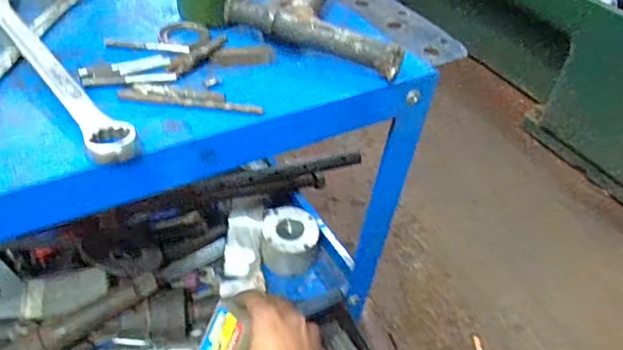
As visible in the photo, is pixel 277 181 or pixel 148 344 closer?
pixel 148 344

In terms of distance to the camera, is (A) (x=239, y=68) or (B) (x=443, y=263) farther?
(B) (x=443, y=263)

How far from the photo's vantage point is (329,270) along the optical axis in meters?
0.72

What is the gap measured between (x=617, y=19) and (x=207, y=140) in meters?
1.21

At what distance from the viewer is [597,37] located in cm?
131.4

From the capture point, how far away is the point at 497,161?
1552mm

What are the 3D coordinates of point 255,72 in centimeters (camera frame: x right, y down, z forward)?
(-5.0, -8.9, 44.5)

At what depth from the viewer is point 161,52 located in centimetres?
44.6

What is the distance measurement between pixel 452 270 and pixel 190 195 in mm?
687

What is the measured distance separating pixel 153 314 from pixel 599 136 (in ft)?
4.15

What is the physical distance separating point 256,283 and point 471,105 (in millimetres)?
1135

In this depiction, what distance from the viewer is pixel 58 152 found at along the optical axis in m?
0.34

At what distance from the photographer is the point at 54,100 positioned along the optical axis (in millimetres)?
381

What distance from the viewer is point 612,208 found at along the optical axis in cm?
145.7

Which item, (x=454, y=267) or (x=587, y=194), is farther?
(x=587, y=194)

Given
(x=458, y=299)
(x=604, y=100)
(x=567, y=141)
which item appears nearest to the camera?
(x=458, y=299)

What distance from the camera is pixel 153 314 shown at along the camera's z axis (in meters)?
0.59

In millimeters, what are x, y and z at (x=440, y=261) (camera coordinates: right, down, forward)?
(281, 187, 1224)

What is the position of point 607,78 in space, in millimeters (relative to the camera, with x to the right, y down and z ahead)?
(719, -243, 1342)

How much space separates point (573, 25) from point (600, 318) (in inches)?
27.46

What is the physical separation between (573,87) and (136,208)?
3.971 ft

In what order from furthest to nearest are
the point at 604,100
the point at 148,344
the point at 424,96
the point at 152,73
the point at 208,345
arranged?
the point at 604,100, the point at 148,344, the point at 208,345, the point at 424,96, the point at 152,73

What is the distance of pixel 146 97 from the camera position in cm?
39.2
